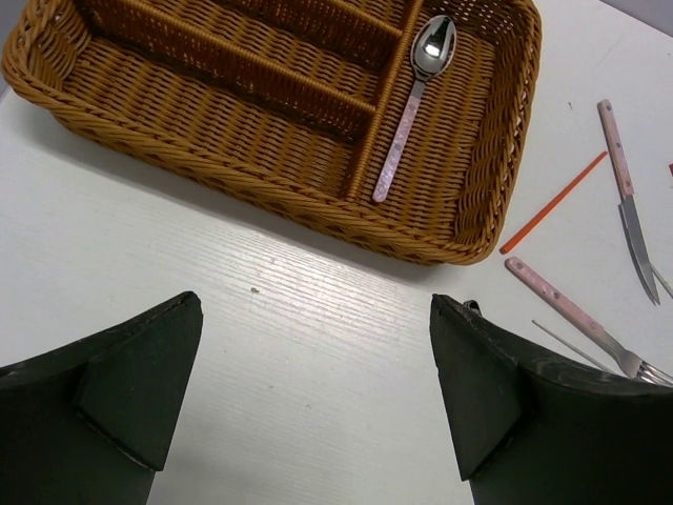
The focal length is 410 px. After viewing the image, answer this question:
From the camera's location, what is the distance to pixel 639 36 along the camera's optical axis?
1.675ft

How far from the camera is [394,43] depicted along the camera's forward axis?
0.369 meters

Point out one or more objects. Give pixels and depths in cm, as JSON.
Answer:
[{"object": "pink-handled spoon", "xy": [408, 116], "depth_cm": 39.5}, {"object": "brown wicker tray", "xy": [263, 195], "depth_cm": 31.1}]

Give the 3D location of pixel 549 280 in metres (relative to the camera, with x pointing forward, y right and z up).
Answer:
(0.409, 0.220, -0.024)

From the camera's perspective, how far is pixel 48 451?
0.233 ft

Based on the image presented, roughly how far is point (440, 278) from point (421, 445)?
0.147 m

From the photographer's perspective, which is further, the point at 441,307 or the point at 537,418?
the point at 441,307

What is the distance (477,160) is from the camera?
1.297ft

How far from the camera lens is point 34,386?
6.8 centimetres

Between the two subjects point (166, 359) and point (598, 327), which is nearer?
point (166, 359)

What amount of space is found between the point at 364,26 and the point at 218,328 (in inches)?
11.48

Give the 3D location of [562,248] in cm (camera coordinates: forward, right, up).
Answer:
(42.0, 23.9, 0.8)

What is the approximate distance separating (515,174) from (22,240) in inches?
16.00

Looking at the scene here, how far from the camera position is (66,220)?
32.9 cm

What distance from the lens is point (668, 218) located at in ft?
1.503

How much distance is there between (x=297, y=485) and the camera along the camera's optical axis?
32.2 centimetres

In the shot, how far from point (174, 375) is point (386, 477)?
0.273m

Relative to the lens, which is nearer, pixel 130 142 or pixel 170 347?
pixel 170 347
